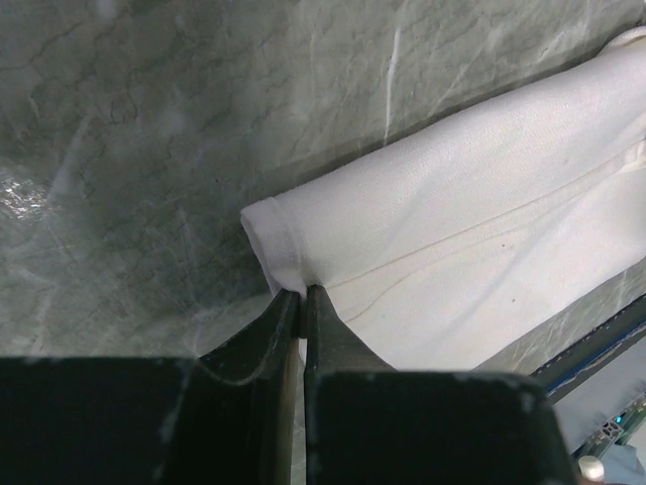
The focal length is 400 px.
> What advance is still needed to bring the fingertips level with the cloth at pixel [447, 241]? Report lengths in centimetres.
About 3.5 cm along the axis.
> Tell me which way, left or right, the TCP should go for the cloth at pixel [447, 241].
Pretty sure it's right.
